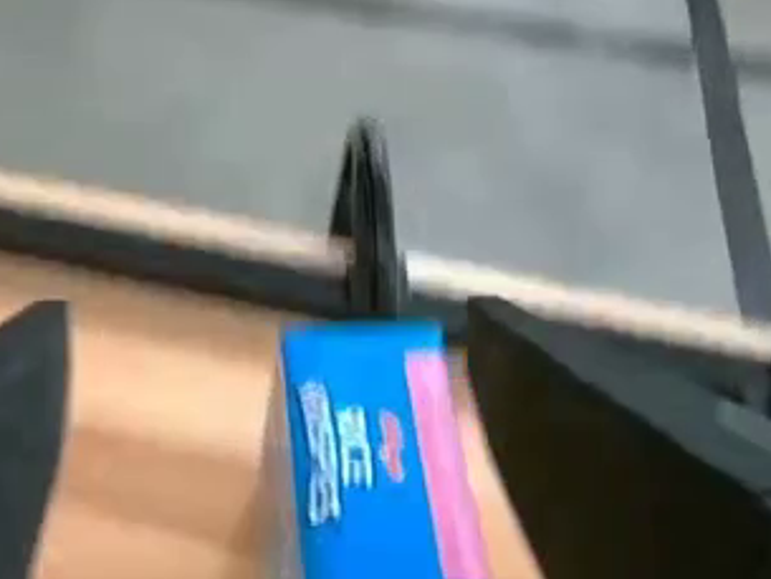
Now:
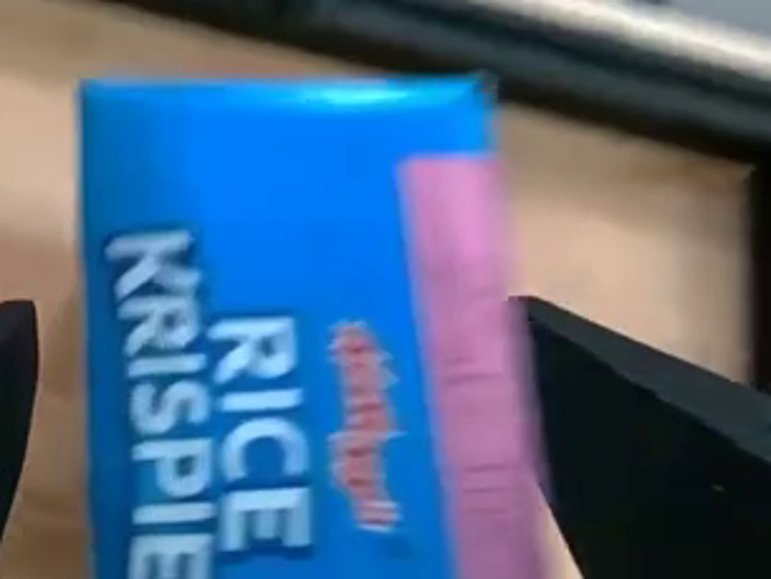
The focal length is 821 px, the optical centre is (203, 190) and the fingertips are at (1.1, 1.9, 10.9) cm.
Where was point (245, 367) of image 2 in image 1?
[347, 423]
